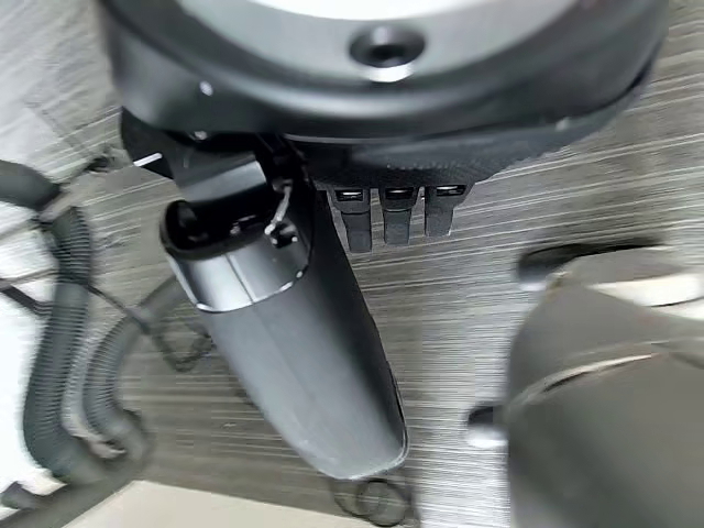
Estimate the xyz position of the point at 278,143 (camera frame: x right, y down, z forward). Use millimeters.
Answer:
(-15, -28, 71)

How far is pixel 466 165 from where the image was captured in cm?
7.0

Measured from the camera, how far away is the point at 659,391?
0.177m

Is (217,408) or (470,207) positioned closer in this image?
(470,207)

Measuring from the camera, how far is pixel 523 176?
0.555m

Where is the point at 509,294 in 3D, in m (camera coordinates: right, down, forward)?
(0.284, 0.034, 0.593)

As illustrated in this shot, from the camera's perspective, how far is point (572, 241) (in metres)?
0.546

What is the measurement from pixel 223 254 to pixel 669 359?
24.1 centimetres

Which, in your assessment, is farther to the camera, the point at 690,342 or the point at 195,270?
the point at 690,342

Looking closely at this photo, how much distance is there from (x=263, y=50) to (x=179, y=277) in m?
0.051

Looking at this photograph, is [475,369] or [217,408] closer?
[475,369]

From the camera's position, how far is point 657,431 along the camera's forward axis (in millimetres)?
163

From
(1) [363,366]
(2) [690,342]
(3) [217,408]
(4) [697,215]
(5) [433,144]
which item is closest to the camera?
(5) [433,144]

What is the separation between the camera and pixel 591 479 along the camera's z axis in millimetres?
169

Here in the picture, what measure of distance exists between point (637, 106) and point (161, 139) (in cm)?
66.5

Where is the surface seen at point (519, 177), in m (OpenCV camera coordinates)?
(0.284, -0.163, 0.558)

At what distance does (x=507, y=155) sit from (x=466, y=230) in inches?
22.39

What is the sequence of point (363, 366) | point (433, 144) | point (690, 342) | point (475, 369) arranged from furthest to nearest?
1. point (475, 369)
2. point (690, 342)
3. point (363, 366)
4. point (433, 144)

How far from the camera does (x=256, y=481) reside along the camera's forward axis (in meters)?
0.864

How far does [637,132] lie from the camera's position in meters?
0.493

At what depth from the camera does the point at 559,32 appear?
0.151 ft

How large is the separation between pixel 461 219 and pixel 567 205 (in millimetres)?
163

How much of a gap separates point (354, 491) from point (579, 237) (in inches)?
28.22
